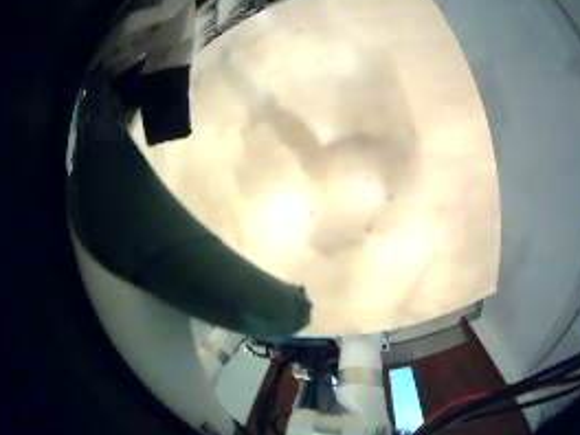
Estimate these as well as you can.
Of the surface at 346,286 and the surface at 212,190, the one sitting further away is the surface at 212,190.
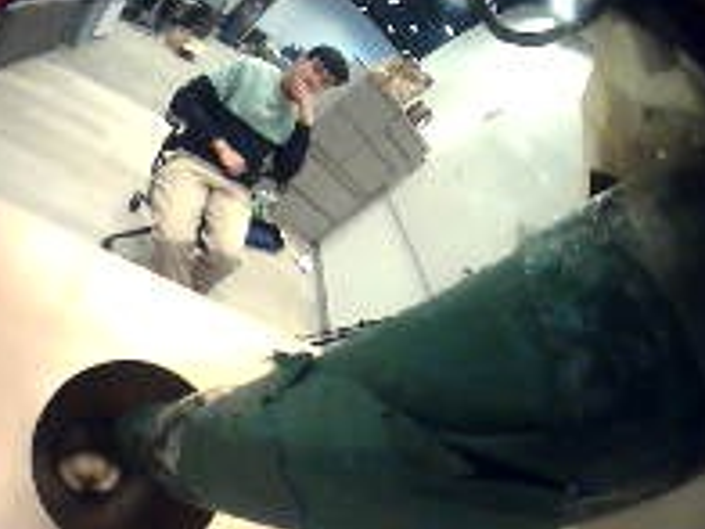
Of the surface at 508,188 and the surface at 444,203, the one sitting further away is the surface at 444,203.
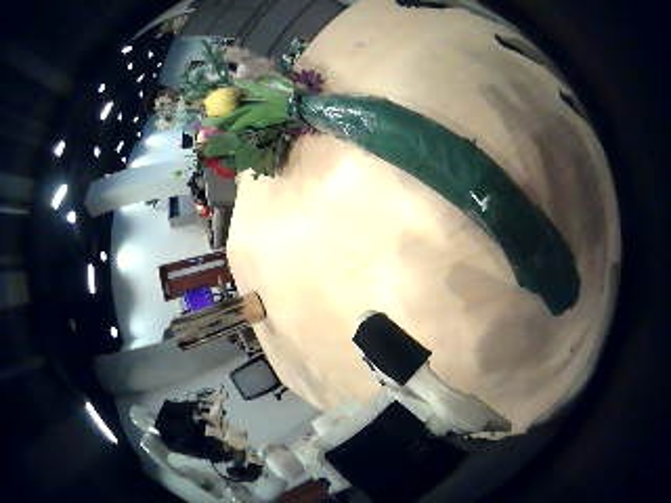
Of the surface at 219,185 and the surface at 443,252, the one sitting further away is the surface at 219,185.
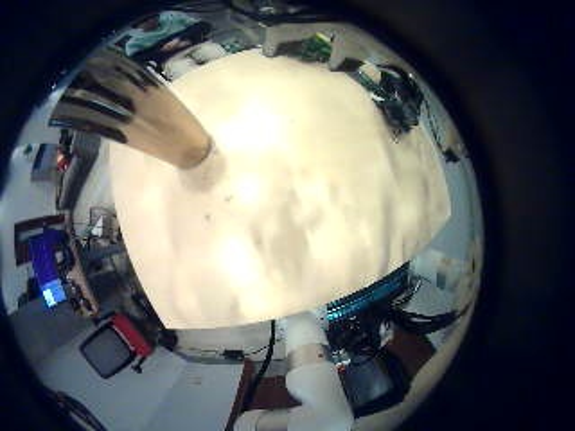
Of the surface at 144,309 and the surface at 194,169, the one sitting further away is the surface at 144,309.
